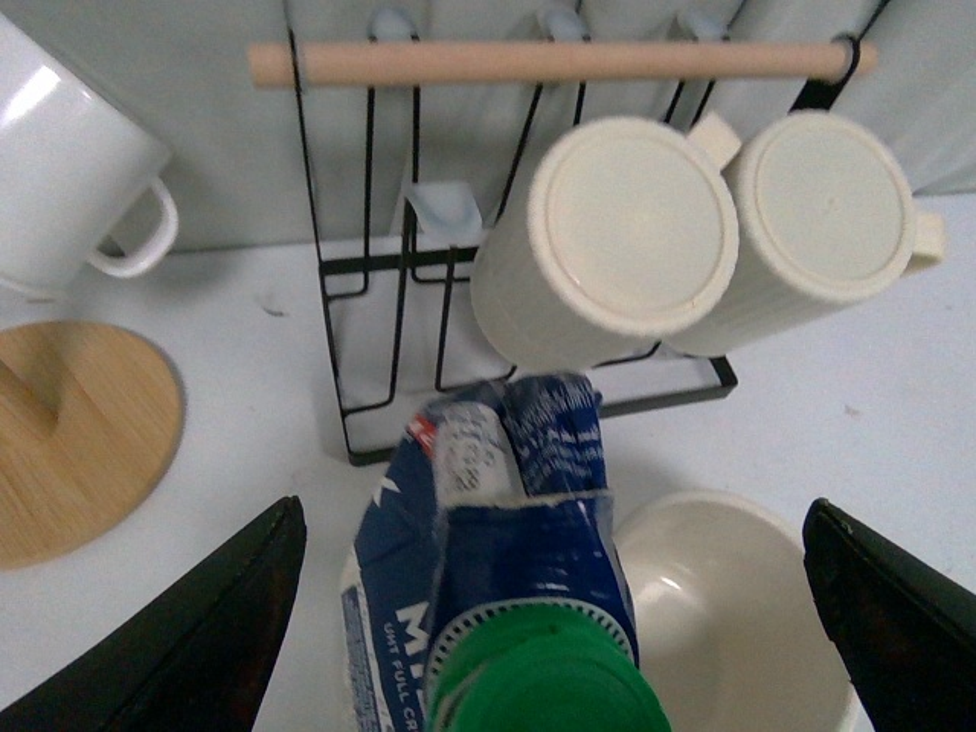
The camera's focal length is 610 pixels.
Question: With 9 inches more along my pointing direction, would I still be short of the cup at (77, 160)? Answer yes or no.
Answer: No

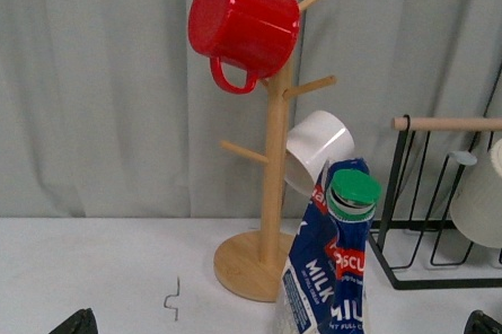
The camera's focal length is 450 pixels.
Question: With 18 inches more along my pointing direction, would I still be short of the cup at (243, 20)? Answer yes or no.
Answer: No

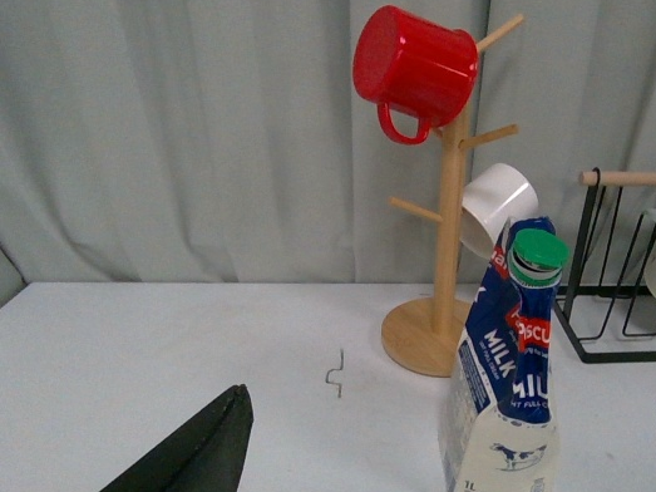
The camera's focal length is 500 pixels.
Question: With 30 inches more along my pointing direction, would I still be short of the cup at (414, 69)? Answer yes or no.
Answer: No

